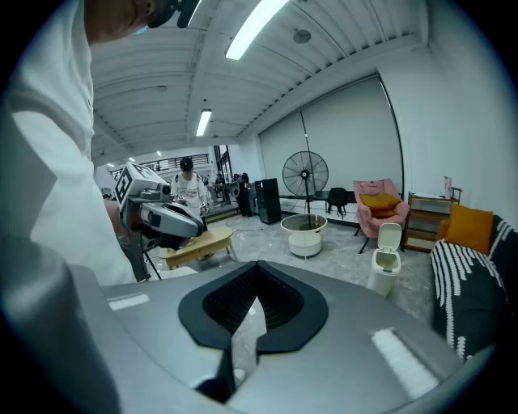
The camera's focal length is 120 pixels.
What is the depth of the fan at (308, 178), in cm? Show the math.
Real size: about 76.0 cm
Opposite edges: (290, 157), (320, 191)
Size in the image = sqrt((320 - 290)^2 + (191 - 157)^2) = 45 px
Depth = focal length * real size / size in the image = 120 * 76.0 / 45 = 202.7 cm
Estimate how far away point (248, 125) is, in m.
3.56
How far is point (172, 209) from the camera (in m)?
0.19
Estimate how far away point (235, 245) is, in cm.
211.4
